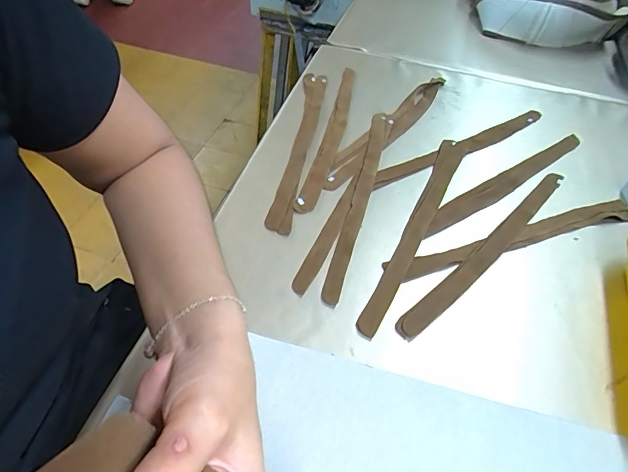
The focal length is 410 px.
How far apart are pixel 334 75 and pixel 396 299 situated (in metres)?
0.417

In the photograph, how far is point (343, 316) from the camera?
0.380 meters

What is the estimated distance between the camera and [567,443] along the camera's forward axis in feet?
1.058

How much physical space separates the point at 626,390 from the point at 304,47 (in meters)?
1.074

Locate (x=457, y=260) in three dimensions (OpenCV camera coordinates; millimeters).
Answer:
(147, 26, 427)

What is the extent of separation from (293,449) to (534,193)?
1.313ft

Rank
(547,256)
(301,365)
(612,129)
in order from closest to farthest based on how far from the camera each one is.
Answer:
(301,365)
(547,256)
(612,129)

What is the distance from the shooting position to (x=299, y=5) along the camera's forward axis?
41.73 inches

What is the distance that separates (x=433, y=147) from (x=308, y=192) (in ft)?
0.627

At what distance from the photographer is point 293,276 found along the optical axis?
1.322ft

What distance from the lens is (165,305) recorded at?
0.809 ft

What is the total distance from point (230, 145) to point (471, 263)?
141.7 centimetres

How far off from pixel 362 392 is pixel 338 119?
363 mm

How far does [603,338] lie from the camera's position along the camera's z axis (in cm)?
38.9

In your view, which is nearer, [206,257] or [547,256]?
[206,257]

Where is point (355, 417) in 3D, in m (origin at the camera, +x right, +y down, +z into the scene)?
(0.033, 0.143, 0.326)

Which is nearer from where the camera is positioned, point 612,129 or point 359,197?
point 359,197

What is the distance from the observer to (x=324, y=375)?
0.344 meters

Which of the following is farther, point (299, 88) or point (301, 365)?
point (299, 88)

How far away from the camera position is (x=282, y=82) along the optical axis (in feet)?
4.887

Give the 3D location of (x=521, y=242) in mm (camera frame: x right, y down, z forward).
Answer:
(225, 7, 449)

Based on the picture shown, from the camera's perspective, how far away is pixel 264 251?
0.423 m

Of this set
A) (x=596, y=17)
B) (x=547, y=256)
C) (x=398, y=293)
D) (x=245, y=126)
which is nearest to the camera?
(x=398, y=293)
